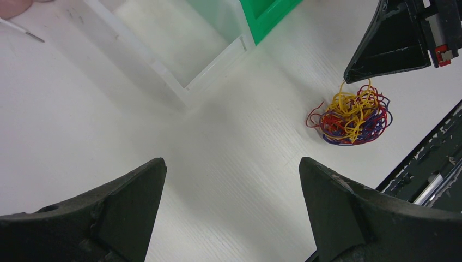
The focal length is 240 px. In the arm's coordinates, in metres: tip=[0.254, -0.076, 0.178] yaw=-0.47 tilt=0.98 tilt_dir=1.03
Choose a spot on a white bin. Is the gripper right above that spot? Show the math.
White bin: pixel (177, 39)
Going straight down, the gripper lands at: (219, 157)
Error right in the picture ≈ -0.058 m
Error up in the picture ≈ 0.161 m
Picture right, in the arm's axes = (cos(yaw), sin(yaw)) = (cos(-0.47), sin(-0.47)) = (0.892, -0.453)
Picture up, in the arm's axes = (-sin(yaw), cos(yaw)) = (0.453, 0.892)
Move = error right × picture right + error up × picture up = -0.058 × (0.892, -0.453) + 0.161 × (0.453, 0.892) = (0.021, 0.170) m
Goal = tip + move = (0.254, -0.076) + (0.021, 0.170) = (0.275, 0.094) m
Distance to move = √(0.021² + 0.170²) = 0.171 m
Lined up (within 0.02 m)? 0.171 ≥ 0.02, so no
